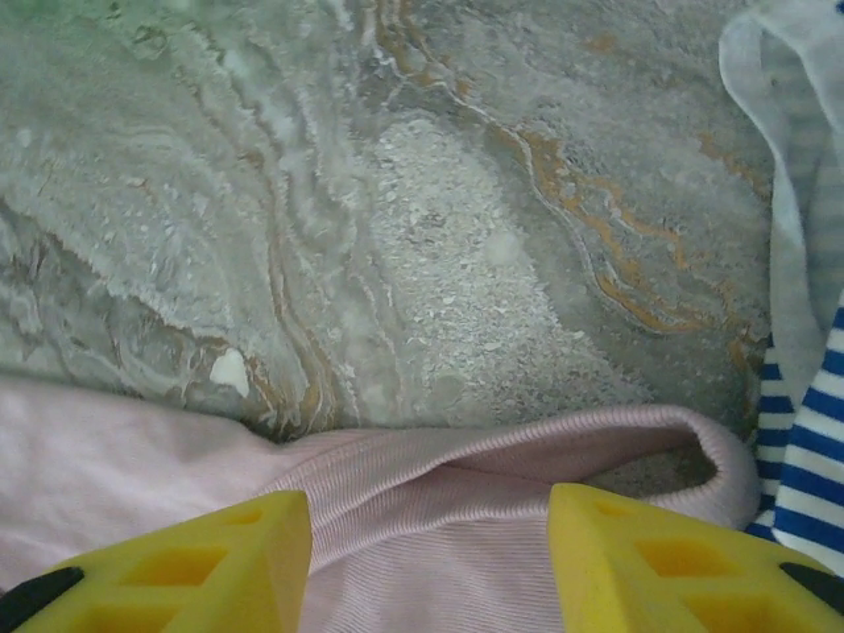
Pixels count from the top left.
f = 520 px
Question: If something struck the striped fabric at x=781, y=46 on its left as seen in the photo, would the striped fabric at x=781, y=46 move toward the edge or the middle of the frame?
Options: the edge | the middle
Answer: the edge

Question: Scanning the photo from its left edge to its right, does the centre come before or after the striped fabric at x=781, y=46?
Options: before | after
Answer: before

